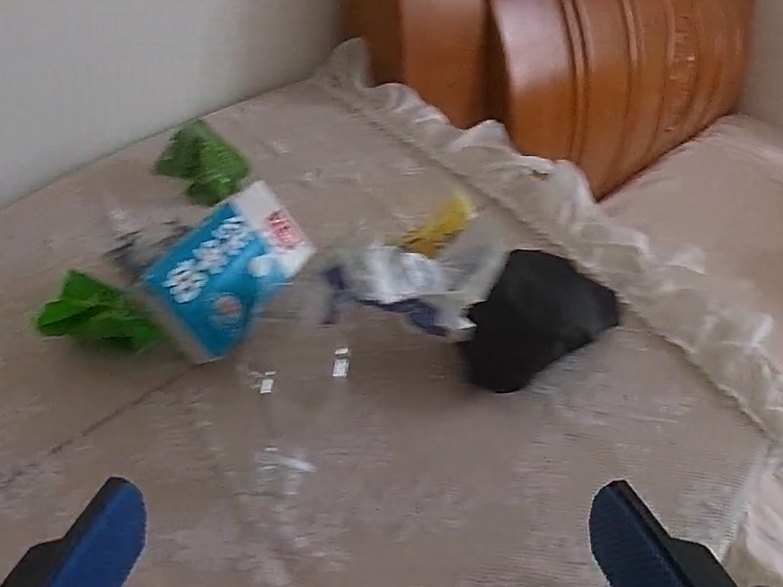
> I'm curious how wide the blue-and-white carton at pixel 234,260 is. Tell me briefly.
Just about 0.062 m.
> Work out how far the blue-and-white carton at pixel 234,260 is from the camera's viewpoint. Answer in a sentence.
The depth is 0.321 m.
